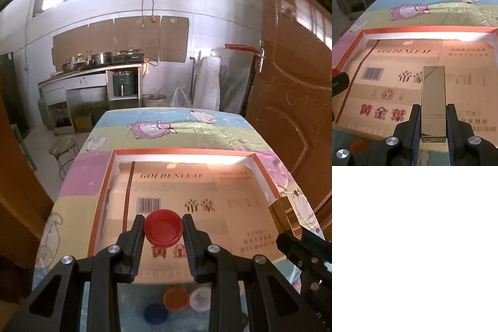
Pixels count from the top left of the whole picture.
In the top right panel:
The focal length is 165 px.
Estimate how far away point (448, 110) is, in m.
0.11
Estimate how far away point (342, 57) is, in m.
0.29
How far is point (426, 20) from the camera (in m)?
0.41
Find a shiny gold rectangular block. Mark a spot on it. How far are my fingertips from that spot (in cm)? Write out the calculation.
Where the fingertips would meet: at (436, 111), depth ≈ 12.9 cm
Shiny gold rectangular block: at (434, 95), depth ≈ 11.9 cm
Forward = object depth - fingertip depth = 11.9 - 12.9 = -1.0 cm
Right of the fingertips ≈ -0.2 cm
Down from the fingertips ≈ -1.6 cm
Distance = √(forward² + right² + down²) = √((-1.0)² + (-0.2)² + (-1.6)²) = 1.9 cm
